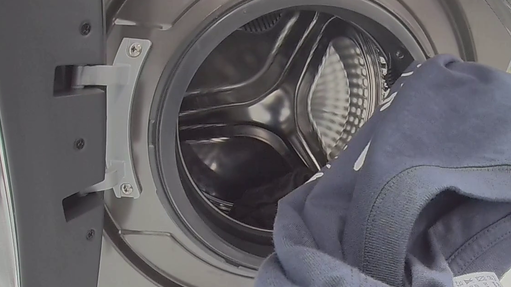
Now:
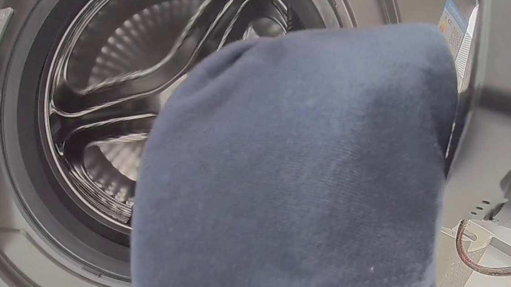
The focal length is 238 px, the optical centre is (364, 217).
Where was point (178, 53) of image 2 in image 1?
[269, 68]
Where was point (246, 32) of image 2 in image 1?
[328, 49]
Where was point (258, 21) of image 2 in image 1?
[338, 40]
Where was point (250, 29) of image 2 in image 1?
[330, 47]
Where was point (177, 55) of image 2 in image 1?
[268, 70]
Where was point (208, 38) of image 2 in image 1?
[295, 56]
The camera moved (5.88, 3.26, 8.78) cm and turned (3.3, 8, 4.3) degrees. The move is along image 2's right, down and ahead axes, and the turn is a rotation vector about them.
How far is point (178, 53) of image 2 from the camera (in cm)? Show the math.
Match in image 1: (269, 68)
Lens distortion: too large to triangulate
Depth ~ 27.7 cm
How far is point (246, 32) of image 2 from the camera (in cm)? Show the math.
Match in image 1: (328, 49)
Lens distortion: too large to triangulate
Depth ~ 34.4 cm
